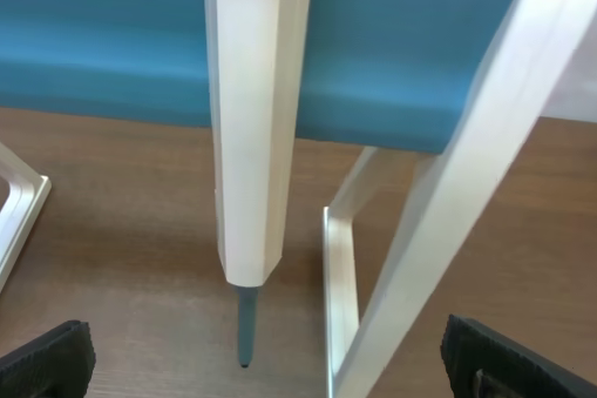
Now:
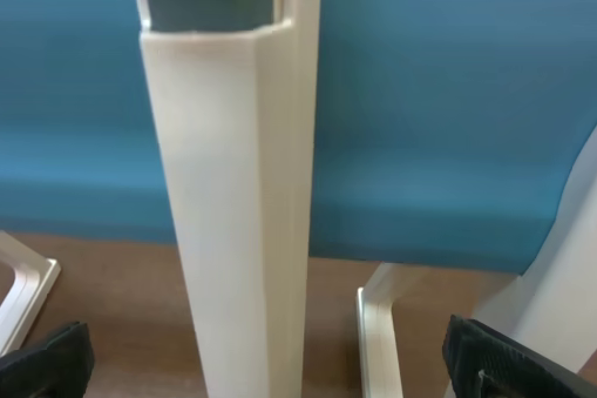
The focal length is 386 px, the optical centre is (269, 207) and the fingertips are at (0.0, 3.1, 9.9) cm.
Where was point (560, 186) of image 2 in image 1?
[465, 86]
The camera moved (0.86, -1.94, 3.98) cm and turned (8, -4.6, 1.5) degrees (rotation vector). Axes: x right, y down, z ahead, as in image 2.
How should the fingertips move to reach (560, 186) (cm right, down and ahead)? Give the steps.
In image 1: (465, 86)
Lens distortion: small
Without the rotation = (465, 86) rotated by (-8, 4.6, -1.5) degrees = (495, 134)
Shift in x = 495 - 560 = -65 px
Pixels from centre = 495 - 269 = 226 px
Depth = (focal length × move right - pixels from centre × move ahead) / shift = (386 × 0.86 - 226 × 3.98) / (-65) = (331.96 - 899.48) / (-65) = -567.52 / (-65) = 8.7 cm
Right of the camera = (x - centre x) × depth / focal length = (560 - 269) × 8.7 / 386 = 6.6 cm
Down from the camera = (y - centre y) × depth / focal length = (186 - 207) × 8.7 / 386 = -0.5 cm
Offset = (right, down, depth) - fingertips = (6.6, -0.5, 8.7) - (0.0, 3.1, 9.9) = (6.6, -3.6, -1.2) cm
Between the fingers? no
